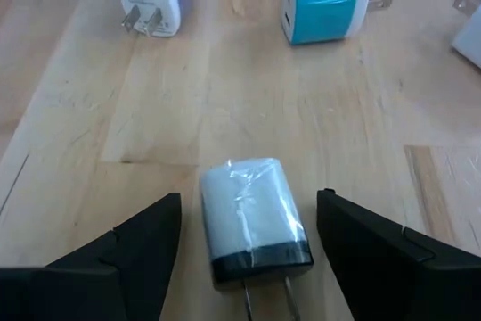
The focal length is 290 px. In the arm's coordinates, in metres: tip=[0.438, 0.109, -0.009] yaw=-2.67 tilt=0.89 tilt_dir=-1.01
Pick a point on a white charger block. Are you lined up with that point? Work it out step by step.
White charger block: at (251, 222)
Going straight down, the gripper lands at: (256, 208)
Offset right in the picture ~ -0.001 m
Offset up in the picture ~ -0.013 m
Picture right, in the arm's axes = (cos(yaw), sin(yaw)) = (cos(-2.67), sin(-2.67)) = (-0.891, -0.454)
Picture up, in the arm's axes = (-sin(yaw), cos(yaw)) = (0.454, -0.891)
Move = offset right * picture right + offset up * picture up = -0.001 * (-0.891, -0.454) + (-0.013) * (0.454, -0.891) = (-0.005, 0.012) m
Target = tip + move = (0.438, 0.109) + (-0.005, 0.012) = (0.433, 0.121) m
Length of the move = sqrt((-0.005)**2 + 0.012**2) = 0.013 m
Lined up (within 0.02 m)? 0.013 < 0.02, so yes
